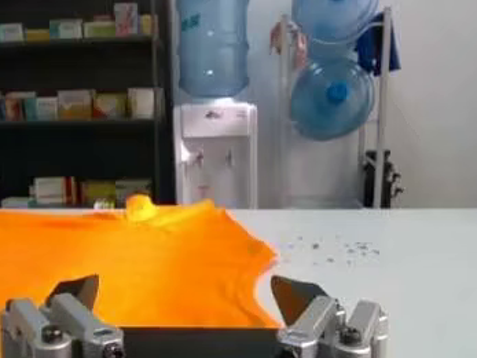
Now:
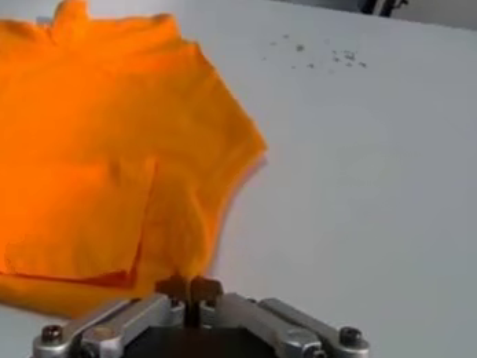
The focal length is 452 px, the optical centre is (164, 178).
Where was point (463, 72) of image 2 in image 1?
[471, 245]
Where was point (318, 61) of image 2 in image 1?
[335, 254]
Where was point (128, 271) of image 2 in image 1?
out of view
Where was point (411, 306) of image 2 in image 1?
out of view
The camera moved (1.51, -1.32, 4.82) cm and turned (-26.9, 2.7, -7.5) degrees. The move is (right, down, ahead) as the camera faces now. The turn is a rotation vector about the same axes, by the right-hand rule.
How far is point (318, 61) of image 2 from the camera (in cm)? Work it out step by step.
Same point in image 1: (335, 254)
Lens distortion: small
With the camera's turn undone = (335, 254) rotated by (26.9, -2.7, 7.5) degrees = (317, 59)
Disparity in y = 59 - 61 = -2 px, too small to triangulate
Depth by eye ≈ 47.9 cm
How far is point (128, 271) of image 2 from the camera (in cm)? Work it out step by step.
Same point in image 1: out of view, so can't triangulate
Depth by eye ≈ 26.0 cm
